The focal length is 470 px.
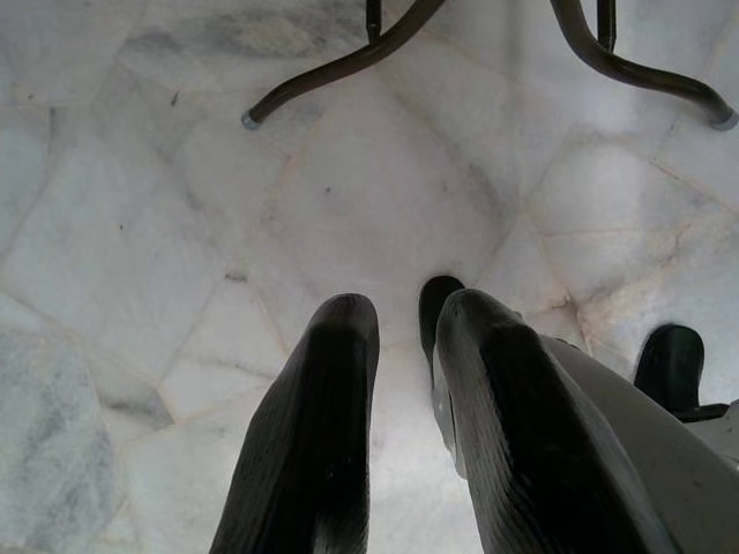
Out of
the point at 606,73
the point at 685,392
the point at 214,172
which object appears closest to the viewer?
the point at 606,73

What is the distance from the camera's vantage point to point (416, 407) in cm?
64.8

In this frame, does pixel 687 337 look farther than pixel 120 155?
No

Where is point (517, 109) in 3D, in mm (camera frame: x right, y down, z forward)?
(200, -232, 648)

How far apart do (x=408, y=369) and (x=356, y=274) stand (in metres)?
0.152

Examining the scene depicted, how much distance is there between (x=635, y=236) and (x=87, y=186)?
0.802 m

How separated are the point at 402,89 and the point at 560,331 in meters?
0.401

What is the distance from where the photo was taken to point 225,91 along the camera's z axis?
2.267ft

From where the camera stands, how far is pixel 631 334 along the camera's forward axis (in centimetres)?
62.5

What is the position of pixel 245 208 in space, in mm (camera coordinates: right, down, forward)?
(-186, -99, 683)

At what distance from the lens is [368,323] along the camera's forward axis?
0.294 feet

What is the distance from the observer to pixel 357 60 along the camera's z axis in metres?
0.531

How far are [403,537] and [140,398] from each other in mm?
431

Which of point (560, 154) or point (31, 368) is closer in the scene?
point (560, 154)

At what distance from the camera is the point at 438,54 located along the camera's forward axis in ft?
2.163

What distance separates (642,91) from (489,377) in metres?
0.715

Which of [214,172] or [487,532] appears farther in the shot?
[214,172]

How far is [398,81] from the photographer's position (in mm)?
664

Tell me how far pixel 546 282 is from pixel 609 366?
0.454ft

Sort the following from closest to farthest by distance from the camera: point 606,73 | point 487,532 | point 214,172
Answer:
point 487,532 < point 606,73 < point 214,172

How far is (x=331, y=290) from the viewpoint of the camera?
666 millimetres

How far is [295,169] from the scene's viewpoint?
676 millimetres

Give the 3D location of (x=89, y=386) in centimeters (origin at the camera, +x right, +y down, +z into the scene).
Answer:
(-43.0, 16.7, 70.9)
